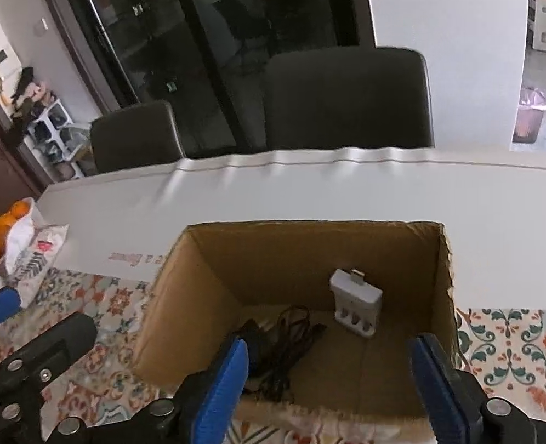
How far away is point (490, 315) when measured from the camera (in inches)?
12.10

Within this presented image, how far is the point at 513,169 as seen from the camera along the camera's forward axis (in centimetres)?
43.5

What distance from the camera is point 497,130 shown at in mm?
1215

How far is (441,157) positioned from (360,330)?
33.5 centimetres

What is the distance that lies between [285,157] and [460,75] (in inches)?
38.81

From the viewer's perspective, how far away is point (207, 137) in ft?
6.54

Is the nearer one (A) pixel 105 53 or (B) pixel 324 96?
(B) pixel 324 96

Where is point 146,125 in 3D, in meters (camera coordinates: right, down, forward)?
(-0.320, -0.240, 0.778)

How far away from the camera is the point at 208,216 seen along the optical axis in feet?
1.86

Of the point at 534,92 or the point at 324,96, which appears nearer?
the point at 324,96

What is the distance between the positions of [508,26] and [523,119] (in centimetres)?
67.6

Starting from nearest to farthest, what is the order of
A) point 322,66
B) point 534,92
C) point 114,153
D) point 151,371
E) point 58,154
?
1. point 151,371
2. point 322,66
3. point 114,153
4. point 534,92
5. point 58,154

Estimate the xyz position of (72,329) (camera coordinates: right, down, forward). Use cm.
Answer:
(-8.9, 4.3, 12.2)

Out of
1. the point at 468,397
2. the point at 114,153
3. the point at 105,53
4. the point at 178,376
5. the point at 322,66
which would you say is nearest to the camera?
the point at 468,397

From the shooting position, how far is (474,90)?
1129 mm

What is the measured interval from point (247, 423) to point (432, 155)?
478mm

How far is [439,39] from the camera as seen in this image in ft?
3.40

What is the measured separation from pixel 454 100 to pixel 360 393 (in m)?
1.32

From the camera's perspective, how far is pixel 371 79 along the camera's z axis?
2.108 feet

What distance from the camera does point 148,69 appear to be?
1.72 m

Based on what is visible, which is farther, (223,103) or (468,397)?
(223,103)

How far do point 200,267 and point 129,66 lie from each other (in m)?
1.87

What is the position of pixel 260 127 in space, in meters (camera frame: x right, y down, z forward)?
(-0.079, -0.505, 1.775)
